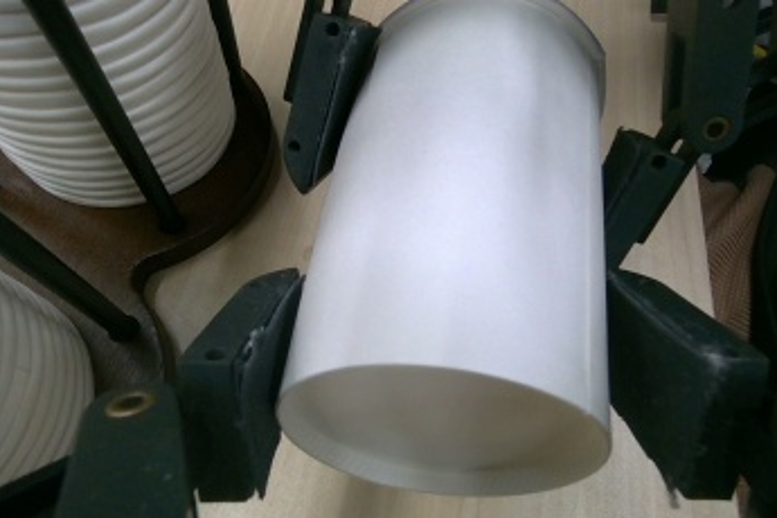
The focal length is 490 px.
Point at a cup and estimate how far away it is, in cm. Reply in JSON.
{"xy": [453, 260], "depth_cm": 6.8}
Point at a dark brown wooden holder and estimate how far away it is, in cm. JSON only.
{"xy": [203, 212], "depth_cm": 16.4}
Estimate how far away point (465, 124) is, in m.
0.08
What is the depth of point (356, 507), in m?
0.14
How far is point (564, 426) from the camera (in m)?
0.07
